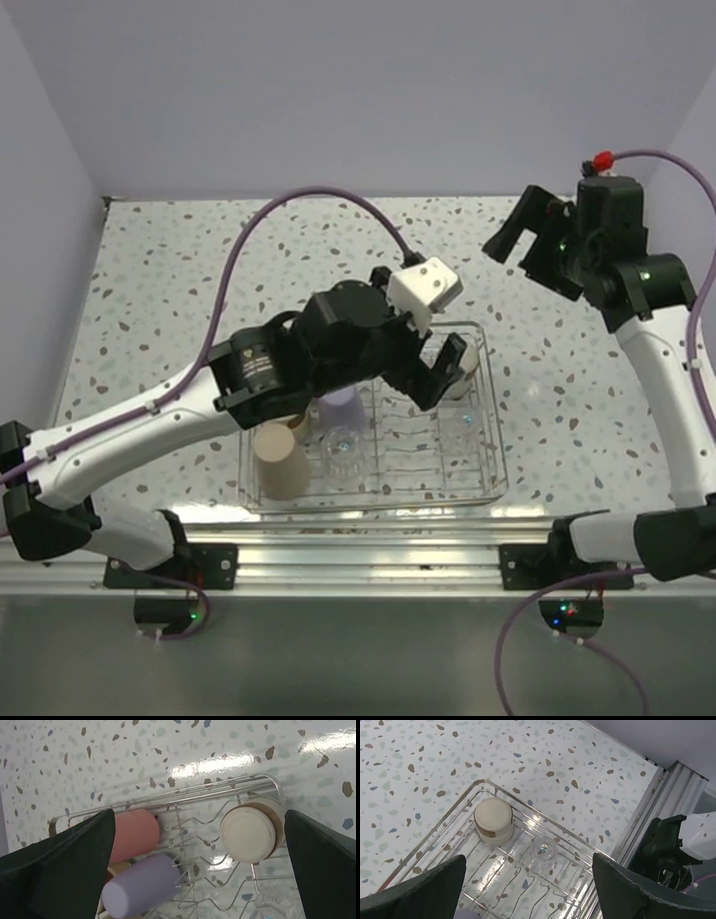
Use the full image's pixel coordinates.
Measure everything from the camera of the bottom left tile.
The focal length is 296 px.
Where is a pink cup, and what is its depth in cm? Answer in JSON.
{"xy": [133, 833], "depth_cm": 44.4}
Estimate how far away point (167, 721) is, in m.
0.511
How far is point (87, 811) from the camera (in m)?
0.610
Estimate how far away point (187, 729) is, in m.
0.492
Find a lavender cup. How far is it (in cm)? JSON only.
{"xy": [140, 885], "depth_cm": 40.8}
